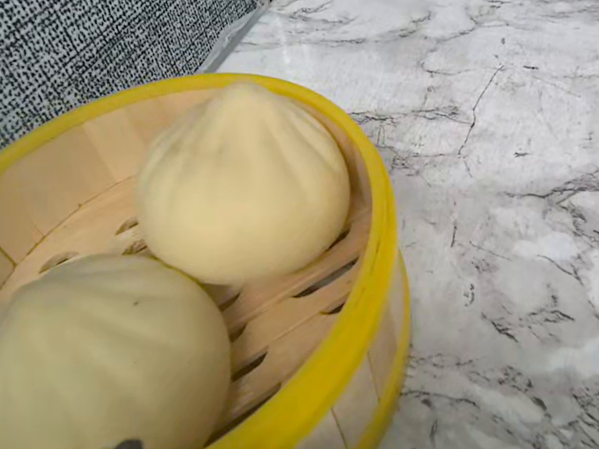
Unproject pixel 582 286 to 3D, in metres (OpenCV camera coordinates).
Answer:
(0.117, 0.024, 0.201)

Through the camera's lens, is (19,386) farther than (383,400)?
No

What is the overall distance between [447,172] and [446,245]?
0.04m

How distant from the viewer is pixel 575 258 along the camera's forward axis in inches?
8.23

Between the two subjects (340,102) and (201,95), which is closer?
(201,95)

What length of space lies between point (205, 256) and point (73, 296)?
0.123ft

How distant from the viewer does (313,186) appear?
175 millimetres

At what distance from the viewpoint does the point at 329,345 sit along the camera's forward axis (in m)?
0.14

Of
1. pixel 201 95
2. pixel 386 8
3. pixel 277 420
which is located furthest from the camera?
pixel 386 8

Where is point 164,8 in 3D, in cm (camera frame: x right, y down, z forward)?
(-9.3, -14.7, 38.9)

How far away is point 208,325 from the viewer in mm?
164

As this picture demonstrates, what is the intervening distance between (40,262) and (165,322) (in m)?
0.10

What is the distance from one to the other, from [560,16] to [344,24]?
6.16 inches

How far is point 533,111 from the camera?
0.889 ft

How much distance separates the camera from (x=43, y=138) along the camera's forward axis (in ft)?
0.75

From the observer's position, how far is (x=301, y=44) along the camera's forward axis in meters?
0.37

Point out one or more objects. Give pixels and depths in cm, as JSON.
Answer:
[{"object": "yellow-rimmed bamboo steamer basket", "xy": [383, 211], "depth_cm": 15.7}]

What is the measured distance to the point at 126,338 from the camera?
0.15 m
